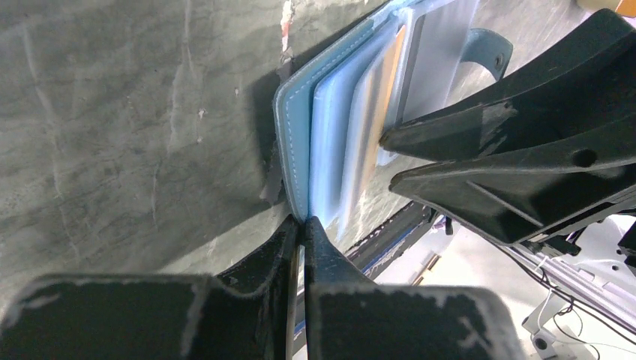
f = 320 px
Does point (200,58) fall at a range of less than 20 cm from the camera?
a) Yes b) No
a) Yes
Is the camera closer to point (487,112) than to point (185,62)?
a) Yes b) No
b) No
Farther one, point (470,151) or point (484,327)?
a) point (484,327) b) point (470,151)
b) point (470,151)
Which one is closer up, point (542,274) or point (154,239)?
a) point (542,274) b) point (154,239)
b) point (154,239)
